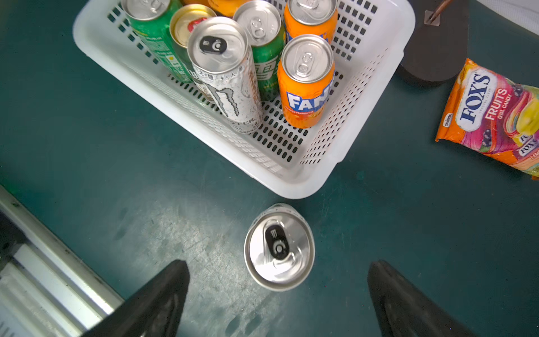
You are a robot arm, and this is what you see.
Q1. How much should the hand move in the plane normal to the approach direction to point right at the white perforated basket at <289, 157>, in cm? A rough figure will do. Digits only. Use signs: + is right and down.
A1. 2, 4

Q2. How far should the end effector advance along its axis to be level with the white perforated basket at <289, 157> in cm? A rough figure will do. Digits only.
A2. 22

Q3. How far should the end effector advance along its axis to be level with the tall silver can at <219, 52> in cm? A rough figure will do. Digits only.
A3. 13

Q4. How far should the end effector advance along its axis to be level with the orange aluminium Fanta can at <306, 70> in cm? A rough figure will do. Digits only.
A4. 16

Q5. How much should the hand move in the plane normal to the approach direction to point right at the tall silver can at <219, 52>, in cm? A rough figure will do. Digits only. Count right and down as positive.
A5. -5, -10

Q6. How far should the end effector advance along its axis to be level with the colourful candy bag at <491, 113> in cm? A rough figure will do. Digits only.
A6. 23

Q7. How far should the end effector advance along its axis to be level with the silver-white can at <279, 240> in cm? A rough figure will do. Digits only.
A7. 4

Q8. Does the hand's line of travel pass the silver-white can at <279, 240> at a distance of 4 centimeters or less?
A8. Yes.

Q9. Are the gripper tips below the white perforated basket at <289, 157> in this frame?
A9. Yes.

